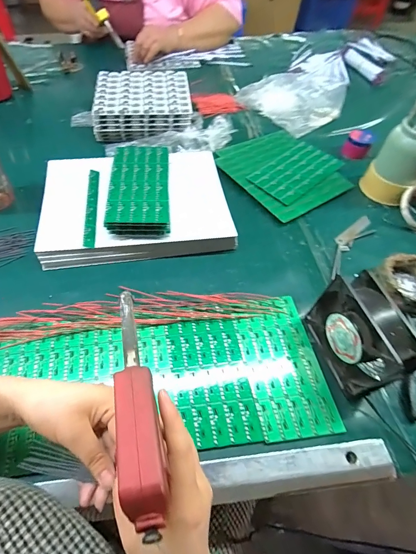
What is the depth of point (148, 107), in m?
0.713
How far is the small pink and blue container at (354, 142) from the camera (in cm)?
68.7
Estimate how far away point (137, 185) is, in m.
0.537
